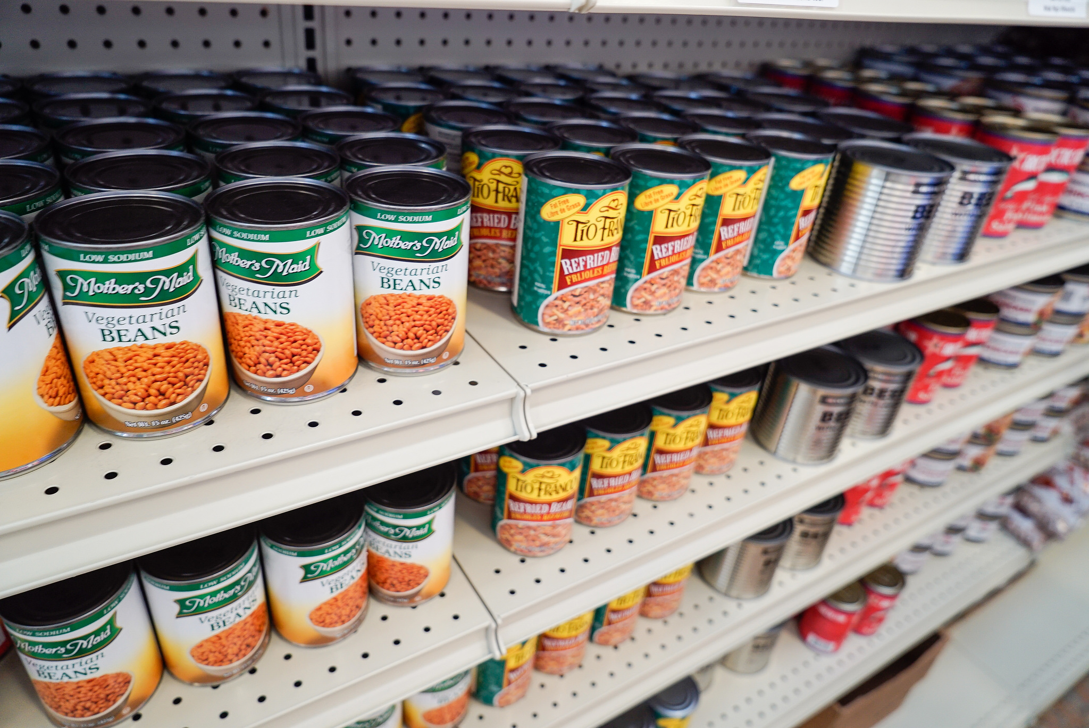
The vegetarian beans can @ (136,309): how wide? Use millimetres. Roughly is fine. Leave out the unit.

70

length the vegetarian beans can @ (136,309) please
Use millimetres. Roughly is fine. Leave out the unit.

115

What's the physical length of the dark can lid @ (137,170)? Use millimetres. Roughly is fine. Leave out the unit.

76

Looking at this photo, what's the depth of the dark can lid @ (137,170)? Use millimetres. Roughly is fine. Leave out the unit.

454

